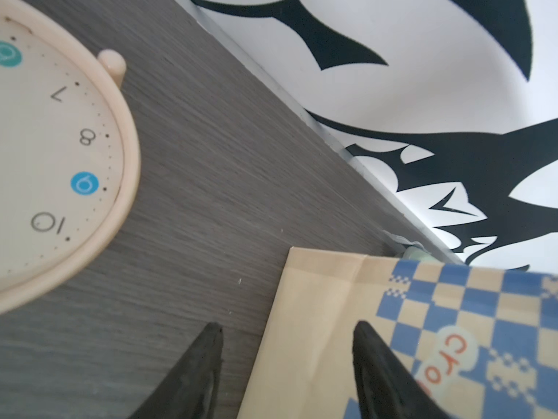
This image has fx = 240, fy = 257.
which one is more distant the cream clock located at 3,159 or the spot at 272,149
The spot at 272,149.

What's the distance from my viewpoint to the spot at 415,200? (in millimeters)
About 377 millimeters.

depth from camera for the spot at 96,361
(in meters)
About 0.138 meters.

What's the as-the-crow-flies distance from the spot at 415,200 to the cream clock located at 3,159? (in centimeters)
About 42.7 centimeters.

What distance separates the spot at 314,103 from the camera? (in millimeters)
About 271 millimeters.

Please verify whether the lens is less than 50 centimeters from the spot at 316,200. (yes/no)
Yes.

